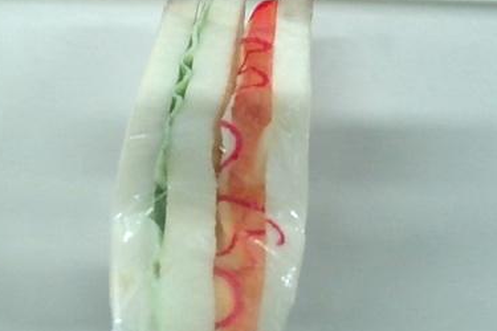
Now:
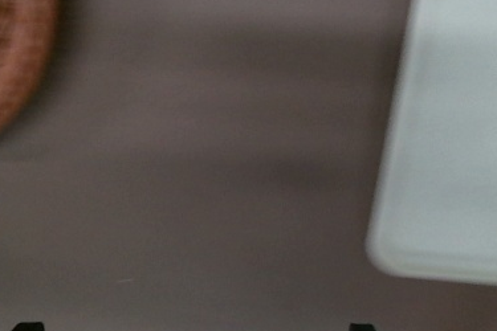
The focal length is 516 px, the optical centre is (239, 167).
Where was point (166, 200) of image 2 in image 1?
out of view
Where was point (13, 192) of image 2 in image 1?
out of view
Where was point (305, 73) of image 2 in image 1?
out of view
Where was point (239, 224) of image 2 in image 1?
out of view
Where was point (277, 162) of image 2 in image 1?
out of view
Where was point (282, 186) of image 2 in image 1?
out of view
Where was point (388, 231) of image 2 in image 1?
out of view
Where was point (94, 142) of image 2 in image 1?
out of view
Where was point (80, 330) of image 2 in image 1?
out of view
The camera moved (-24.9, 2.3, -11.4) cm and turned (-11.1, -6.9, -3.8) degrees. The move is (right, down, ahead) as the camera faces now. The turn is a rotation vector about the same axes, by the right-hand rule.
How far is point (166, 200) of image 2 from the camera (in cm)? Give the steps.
In image 1: out of view, so can't triangulate
Depth by eye ~ 43.6 cm
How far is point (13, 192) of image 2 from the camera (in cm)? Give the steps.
In image 1: out of view, so can't triangulate
Depth by eye ~ 44.8 cm
